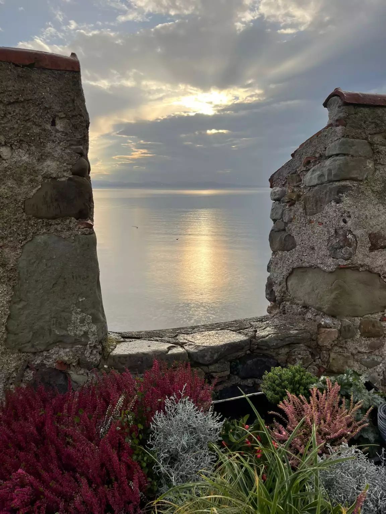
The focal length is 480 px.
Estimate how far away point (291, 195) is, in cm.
230.1
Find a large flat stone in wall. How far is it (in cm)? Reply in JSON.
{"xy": [56, 295], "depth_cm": 172.0}
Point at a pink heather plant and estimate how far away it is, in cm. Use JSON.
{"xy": [320, 417], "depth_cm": 149.2}
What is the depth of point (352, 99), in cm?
198.4
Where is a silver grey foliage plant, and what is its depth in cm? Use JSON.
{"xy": [183, 441], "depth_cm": 130.9}
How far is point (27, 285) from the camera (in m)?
1.688
